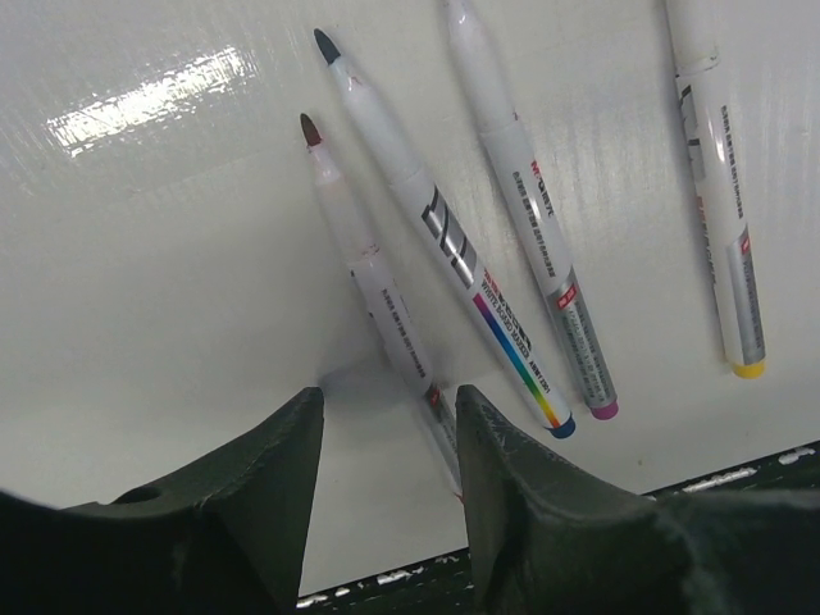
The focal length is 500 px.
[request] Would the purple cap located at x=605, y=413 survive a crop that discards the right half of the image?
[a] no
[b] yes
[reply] a
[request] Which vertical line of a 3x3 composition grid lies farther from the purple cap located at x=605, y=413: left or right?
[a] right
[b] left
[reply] b
